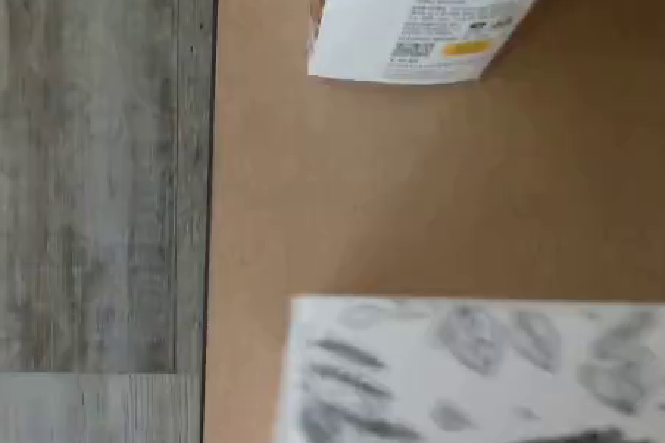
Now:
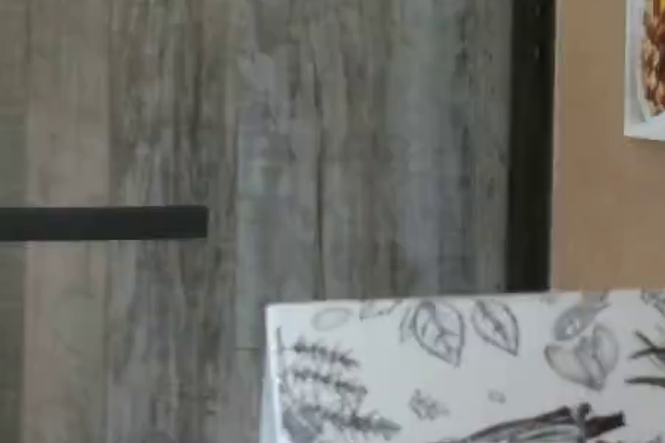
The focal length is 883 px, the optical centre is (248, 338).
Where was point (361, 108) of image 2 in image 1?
[27, 49]
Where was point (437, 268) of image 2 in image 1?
[127, 262]
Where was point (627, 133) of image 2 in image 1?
[309, 65]
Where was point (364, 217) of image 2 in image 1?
[30, 193]
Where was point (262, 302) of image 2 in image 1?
out of view
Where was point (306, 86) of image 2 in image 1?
out of view
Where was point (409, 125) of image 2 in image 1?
[92, 73]
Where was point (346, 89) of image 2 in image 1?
[8, 24]
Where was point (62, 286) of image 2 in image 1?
out of view
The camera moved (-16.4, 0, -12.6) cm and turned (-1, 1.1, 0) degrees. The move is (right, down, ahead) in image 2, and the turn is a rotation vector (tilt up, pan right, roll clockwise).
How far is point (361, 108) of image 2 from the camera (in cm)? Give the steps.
Same point in image 1: (27, 49)
Lens distortion: small
Without the rotation = (27, 49) rotated by (1, -1.1, 0) degrees = (8, 30)
Disparity in x = 8 − 361 = -353 px
Pixels from centre = 8 − 248 = -240 px
Depth = (focal length × move right − pixels from centre × move ahead) ÷ disparity = (883 × (-16.4) − (-240) × (-12.6)) ÷ (-353) = (-14481.2 − 3024) ÷ (-353) = -17505.2 ÷ (-353) = 49.6 cm
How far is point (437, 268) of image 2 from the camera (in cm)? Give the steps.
Same point in image 1: (127, 262)
Lens distortion: small
Without the rotation = (127, 262) rotated by (1, -1.1, 0) degrees = (109, 246)
Disparity in x = 109 − 437 = -328 px
Pixels from centre = 109 − 248 = -139 px
Depth = (focal length × move right − pixels from centre × move ahead) ÷ disparity = (883 × (-16.4) − (-139) × (-12.6)) ÷ (-328) = (-14481.2 − 1751.4) ÷ (-328) = -16232.6 ÷ (-328) = 49.5 cm
